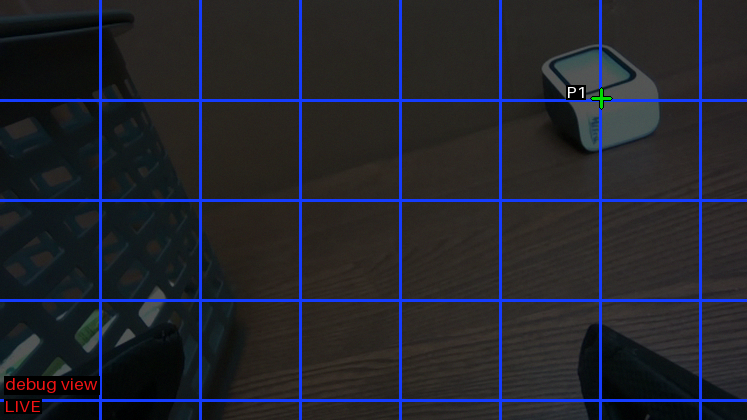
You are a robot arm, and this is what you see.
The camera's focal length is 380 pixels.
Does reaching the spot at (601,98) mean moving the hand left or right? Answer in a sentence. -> In the photo, the spot at (601,98) is found to the right of the gripper.
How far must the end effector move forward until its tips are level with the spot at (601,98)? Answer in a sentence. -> The axial distance from the jaws to the spot at (601,98) is 36.4 centimeters.
